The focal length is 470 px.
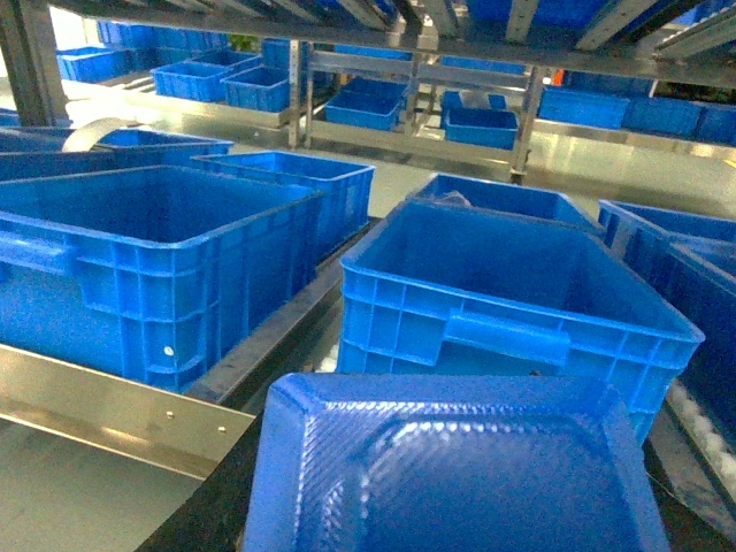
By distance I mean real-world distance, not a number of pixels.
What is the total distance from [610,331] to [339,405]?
365mm

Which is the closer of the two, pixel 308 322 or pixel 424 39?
pixel 308 322

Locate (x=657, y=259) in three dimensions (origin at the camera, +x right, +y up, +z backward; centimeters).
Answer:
(48.1, 4.8, -80.1)

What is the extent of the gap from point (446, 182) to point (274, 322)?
30.28 inches

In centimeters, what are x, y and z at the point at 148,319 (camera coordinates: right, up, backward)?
(-21.2, -3.0, -42.9)

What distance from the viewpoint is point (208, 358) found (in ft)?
1.656

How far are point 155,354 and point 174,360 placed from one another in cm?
1.9

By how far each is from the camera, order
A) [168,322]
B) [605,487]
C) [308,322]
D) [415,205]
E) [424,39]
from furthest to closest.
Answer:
1. [424,39]
2. [415,205]
3. [308,322]
4. [168,322]
5. [605,487]

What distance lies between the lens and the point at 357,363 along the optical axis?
0.454m

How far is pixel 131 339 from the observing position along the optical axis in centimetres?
45.4

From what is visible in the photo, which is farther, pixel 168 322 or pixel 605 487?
pixel 168 322

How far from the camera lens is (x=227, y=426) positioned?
0.435m

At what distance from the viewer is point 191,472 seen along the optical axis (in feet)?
1.520

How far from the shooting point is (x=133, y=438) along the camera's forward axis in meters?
0.466

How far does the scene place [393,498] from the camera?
69mm

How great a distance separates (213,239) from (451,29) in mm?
770

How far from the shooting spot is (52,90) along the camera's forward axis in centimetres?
121.4

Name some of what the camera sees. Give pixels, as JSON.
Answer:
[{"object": "empty blue bin", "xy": [507, 300]}]
